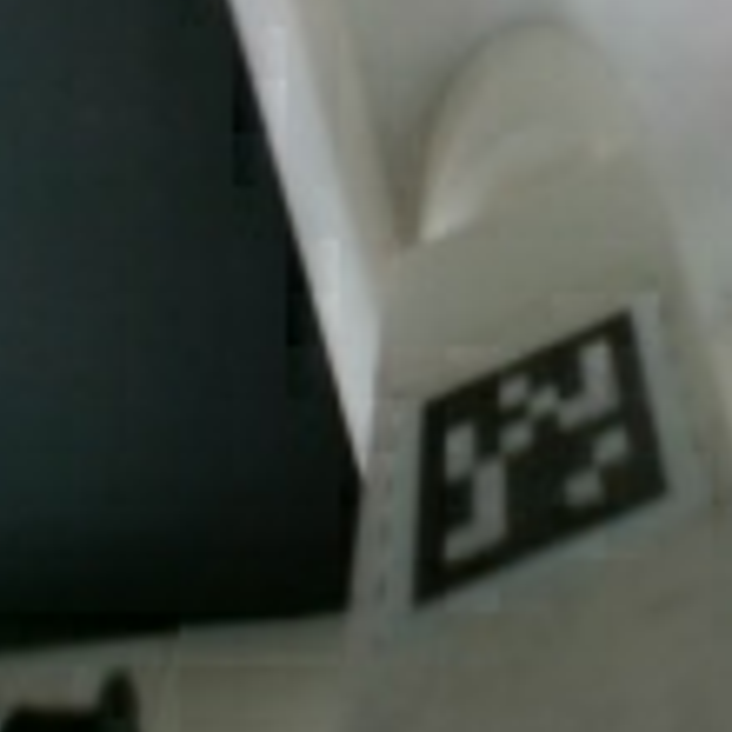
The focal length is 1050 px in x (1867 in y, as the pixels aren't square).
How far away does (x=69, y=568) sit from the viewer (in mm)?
180

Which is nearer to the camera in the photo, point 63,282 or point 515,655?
point 515,655

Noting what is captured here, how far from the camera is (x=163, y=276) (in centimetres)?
16.5

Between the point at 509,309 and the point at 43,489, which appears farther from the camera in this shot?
the point at 43,489

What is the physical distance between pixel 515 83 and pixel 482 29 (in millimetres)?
10

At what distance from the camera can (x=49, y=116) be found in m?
0.160

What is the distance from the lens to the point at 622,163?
11.4 centimetres

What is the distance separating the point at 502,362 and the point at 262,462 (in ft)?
0.269

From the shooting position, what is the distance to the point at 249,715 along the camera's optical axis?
171 mm

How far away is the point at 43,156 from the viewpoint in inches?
6.37

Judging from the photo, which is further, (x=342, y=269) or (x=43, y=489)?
(x=43, y=489)

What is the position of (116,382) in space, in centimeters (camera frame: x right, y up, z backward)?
(-3.8, -0.1, -17.1)

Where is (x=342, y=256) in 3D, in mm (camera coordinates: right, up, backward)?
(-3, 8, -130)

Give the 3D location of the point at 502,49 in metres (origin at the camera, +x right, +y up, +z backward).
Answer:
(0.019, 0.025, -0.146)

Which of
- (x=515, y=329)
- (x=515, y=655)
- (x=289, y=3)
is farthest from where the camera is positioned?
(x=289, y=3)

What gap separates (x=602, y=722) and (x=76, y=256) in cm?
11.8

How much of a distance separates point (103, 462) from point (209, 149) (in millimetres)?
35

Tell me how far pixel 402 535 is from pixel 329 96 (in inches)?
2.20

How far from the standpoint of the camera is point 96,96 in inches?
6.25

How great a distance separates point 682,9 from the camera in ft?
0.474

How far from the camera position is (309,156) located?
4.99 inches

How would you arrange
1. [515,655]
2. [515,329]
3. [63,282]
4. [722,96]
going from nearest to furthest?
[515,655] → [515,329] → [722,96] → [63,282]

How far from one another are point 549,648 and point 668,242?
0.038 m
